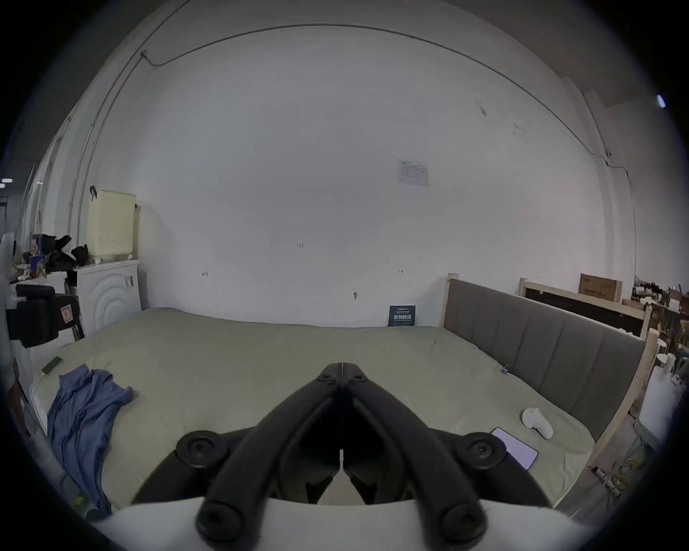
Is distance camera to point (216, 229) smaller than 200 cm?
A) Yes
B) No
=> A
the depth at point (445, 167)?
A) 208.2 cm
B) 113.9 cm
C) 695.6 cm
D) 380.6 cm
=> B
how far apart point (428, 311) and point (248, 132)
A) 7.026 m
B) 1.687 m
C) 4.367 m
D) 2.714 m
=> B
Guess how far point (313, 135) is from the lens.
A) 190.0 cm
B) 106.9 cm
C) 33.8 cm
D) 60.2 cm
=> B
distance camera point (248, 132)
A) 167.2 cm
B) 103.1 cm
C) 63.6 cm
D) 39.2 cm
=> B
